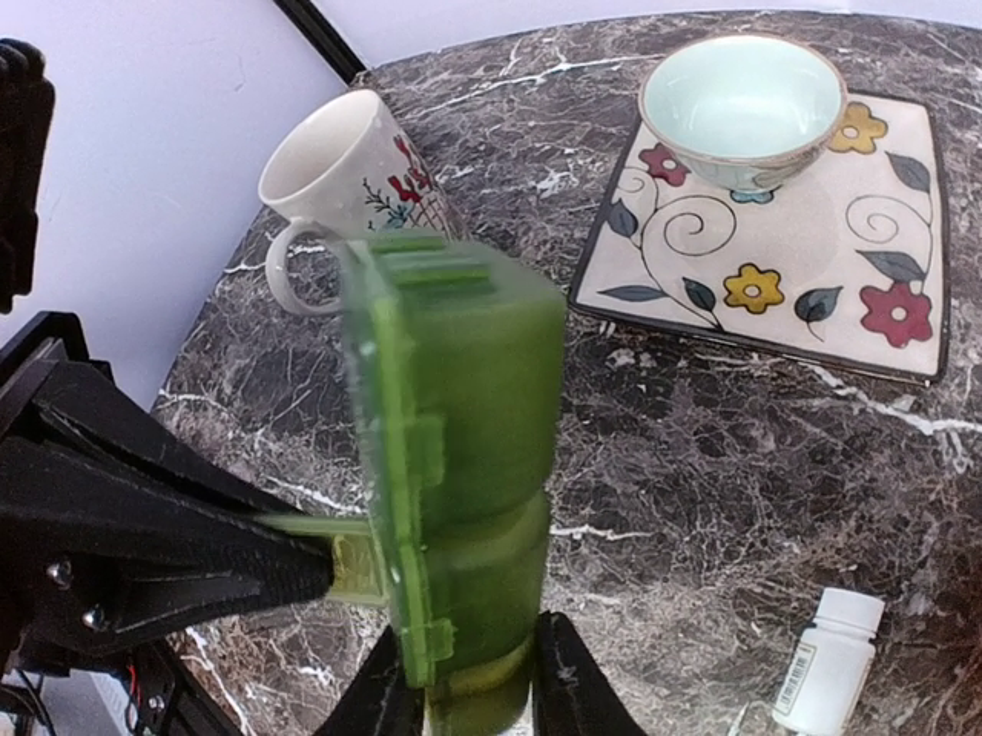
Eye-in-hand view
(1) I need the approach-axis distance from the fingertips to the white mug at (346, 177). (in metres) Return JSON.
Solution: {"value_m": 0.215}
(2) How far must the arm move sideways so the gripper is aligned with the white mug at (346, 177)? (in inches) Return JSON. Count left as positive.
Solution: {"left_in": 2.8}
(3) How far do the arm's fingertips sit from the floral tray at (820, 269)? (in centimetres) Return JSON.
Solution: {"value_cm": 25.5}
